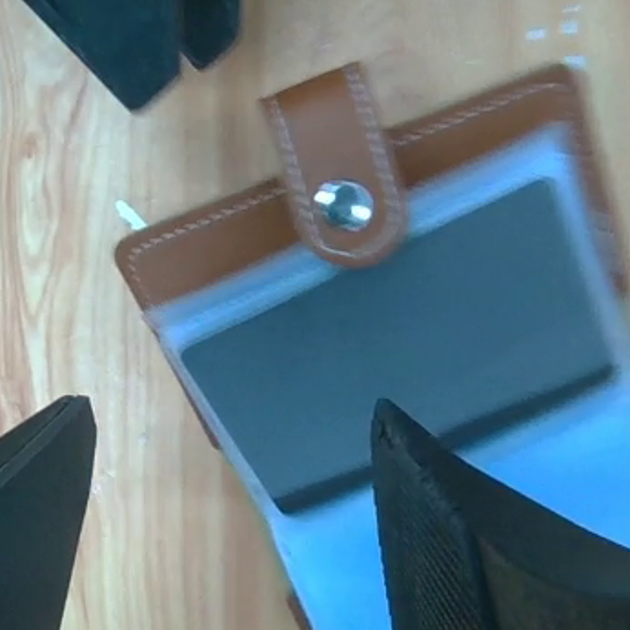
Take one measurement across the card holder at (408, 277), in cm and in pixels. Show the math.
True span ≈ 9.8 cm
Opposite edges: (237, 473), (629, 276)
Span in pixels = √((629 - 237)² + (473 - 276)²) = 439 px
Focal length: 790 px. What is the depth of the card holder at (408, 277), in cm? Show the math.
Distance from the camera = focal length · true span / span in pixels = 790 · 9.8 / 439 = 17.6 cm
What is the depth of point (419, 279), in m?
0.16
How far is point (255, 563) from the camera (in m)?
0.20
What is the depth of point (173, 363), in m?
0.17
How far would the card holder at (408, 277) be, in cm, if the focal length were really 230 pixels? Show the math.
Distance from the camera = focal length · true span / span in pixels = 230 · 9.8 / 439 = 5.1 cm
